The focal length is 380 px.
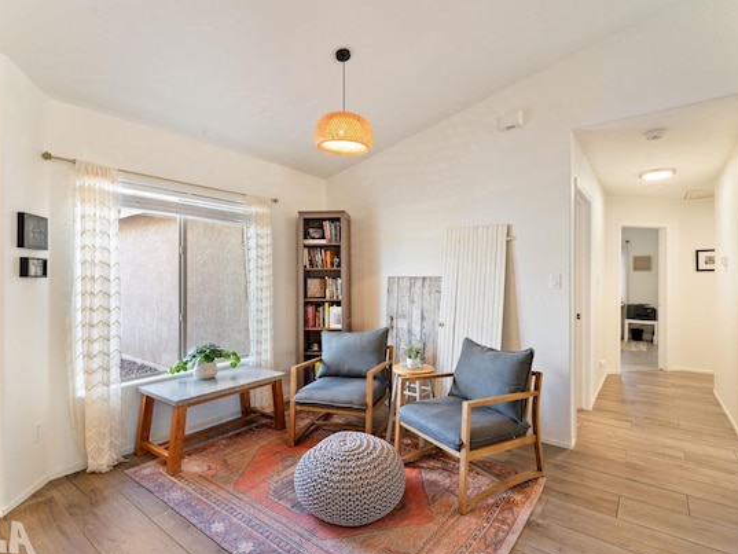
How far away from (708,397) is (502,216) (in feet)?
10.6

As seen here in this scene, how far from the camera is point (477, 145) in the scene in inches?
133

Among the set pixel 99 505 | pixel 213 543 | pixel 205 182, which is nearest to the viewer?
pixel 213 543

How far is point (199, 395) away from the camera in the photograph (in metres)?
2.71

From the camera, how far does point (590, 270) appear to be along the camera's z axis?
3.77m

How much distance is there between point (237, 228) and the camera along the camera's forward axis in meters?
3.76

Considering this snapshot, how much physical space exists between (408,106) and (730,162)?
3.02 meters

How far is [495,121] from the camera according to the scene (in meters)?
3.26

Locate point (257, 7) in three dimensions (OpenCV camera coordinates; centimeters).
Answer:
(-61, -149, 213)

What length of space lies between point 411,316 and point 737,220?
298cm

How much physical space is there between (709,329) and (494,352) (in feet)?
14.3

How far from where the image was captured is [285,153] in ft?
12.5

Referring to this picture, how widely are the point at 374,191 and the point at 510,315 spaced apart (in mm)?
1970

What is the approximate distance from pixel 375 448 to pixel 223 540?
880 millimetres

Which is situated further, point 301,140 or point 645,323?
point 645,323

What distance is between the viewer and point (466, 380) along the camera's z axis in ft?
8.70

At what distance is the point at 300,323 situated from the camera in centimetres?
397

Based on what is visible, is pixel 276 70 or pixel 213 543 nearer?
pixel 213 543

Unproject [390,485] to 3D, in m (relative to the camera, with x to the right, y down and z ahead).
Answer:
(0.12, 1.12, 2.00)

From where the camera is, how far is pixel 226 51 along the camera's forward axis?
241 centimetres

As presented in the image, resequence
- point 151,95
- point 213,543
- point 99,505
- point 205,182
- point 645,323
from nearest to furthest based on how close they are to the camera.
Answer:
1. point 213,543
2. point 99,505
3. point 151,95
4. point 205,182
5. point 645,323

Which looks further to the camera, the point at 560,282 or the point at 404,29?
the point at 560,282

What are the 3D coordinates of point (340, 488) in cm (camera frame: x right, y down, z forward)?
(-15, 109, 193)
